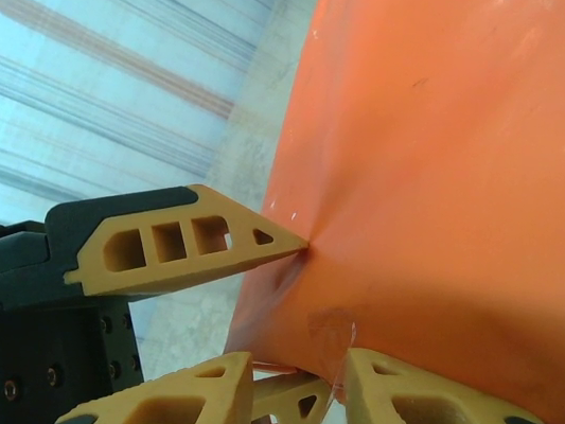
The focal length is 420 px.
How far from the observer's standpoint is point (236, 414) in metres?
0.07

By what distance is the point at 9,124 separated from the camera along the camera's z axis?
23.45 inches

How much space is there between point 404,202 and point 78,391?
0.360 ft

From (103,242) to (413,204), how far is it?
0.08 meters

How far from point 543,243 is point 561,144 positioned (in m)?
0.02

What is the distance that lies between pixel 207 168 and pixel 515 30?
2.121 feet

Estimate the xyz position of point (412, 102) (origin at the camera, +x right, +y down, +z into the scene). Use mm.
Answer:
(32, -27, 101)

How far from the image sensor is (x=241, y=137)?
550mm

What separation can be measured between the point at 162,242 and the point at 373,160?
6.1 cm

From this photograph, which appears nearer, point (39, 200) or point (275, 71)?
point (275, 71)

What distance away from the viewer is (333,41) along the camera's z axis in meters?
0.15

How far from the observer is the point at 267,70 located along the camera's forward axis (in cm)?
55.6

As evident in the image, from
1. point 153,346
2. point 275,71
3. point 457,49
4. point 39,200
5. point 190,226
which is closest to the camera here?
point 457,49

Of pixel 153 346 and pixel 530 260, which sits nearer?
pixel 530 260

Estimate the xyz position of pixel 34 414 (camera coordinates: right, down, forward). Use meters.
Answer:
(-0.063, 0.052, 0.107)

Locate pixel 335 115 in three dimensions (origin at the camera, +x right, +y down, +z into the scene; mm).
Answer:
(17, -30, 131)

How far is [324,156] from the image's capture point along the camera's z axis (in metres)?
0.13

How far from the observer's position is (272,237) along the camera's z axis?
0.12m

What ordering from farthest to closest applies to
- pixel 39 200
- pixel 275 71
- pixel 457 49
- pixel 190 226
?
pixel 39 200 → pixel 275 71 → pixel 190 226 → pixel 457 49

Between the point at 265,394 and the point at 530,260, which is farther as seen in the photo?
the point at 265,394

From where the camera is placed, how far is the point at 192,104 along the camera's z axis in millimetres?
687

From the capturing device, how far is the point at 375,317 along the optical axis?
0.09m
